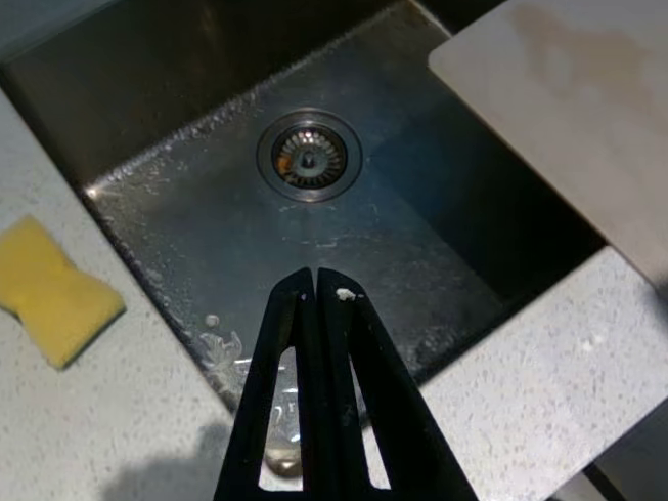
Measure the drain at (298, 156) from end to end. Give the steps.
Real span ≈ 11.4 cm
Edge pixels: (257, 156), (360, 156)
Apparent span = 360 − 257 = 103 px
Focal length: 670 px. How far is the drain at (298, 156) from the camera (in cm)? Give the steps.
Depth = focal length × real span ÷ apparent span = 670 × 11.4 ÷ 103 = 74.2 cm
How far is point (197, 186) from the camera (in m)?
0.736
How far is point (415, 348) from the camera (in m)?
0.652
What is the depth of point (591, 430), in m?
0.417
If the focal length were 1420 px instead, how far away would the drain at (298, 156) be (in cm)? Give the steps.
Depth = focal length × real span ÷ apparent span = 1420 × 11.4 ÷ 103 = 157.2 cm
